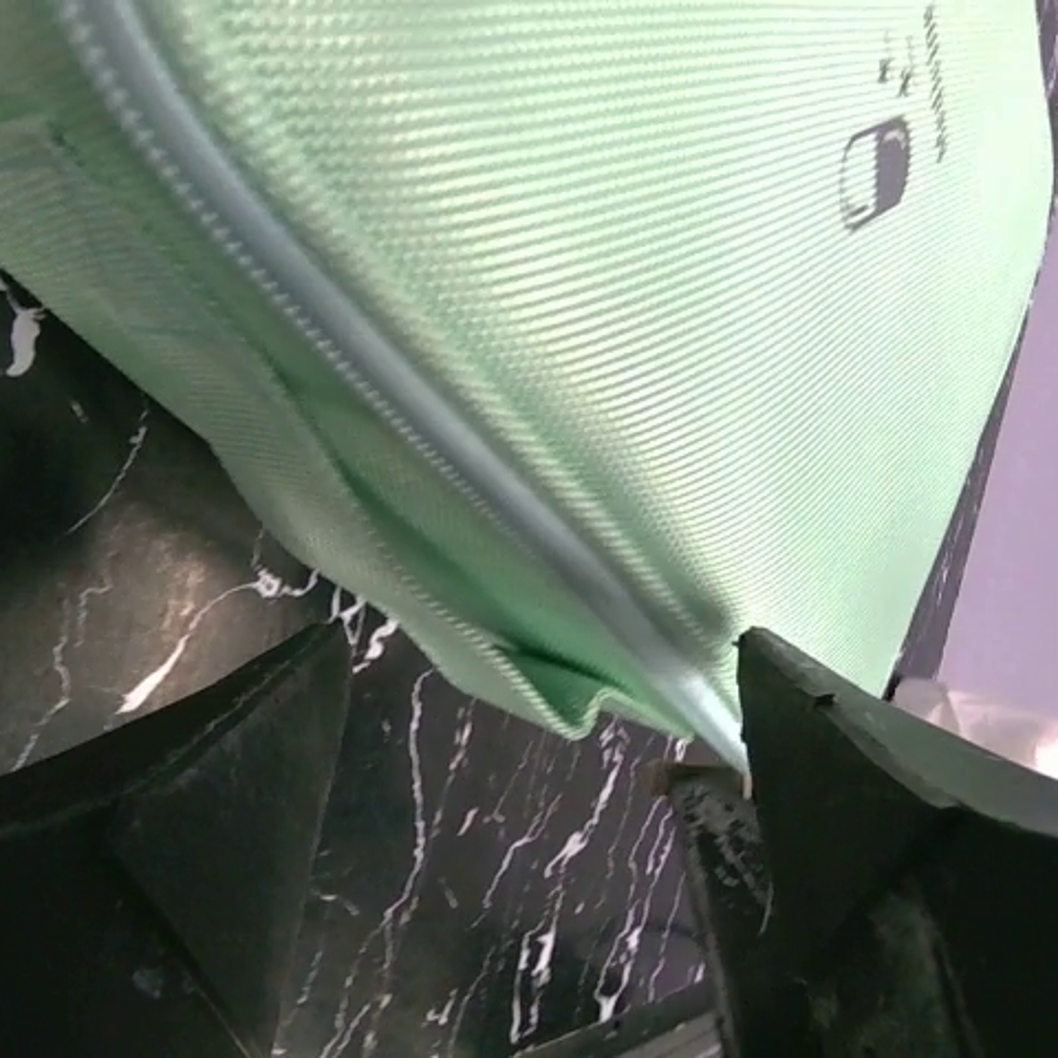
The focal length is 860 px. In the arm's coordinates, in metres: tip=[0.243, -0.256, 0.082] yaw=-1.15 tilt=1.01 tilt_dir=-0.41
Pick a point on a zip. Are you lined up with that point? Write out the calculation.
Zip: pixel (111, 38)
Going straight down, the gripper lands at: (536, 648)
Gap right in the picture ≈ -0.069 m
Gap up in the picture ≈ 0.079 m
Picture right, in the arm's axes = (cos(yaw), sin(yaw)) = (cos(-1.15), sin(-1.15)) = (0.408, -0.913)
Picture up, in the arm's axes = (-sin(yaw), cos(yaw)) = (0.913, 0.408)
Move = gap right × picture right + gap up × picture up = -0.069 × (0.408, -0.913) + 0.079 × (0.913, 0.408) = (0.044, 0.095) m
New position = tip + move = (0.243, -0.256) + (0.044, 0.095) = (0.287, -0.161) m
Length of the move = √(0.044² + 0.095²) = 0.105 m
Lined up (within 0.02 m)? 0.105 ≥ 0.02, so no
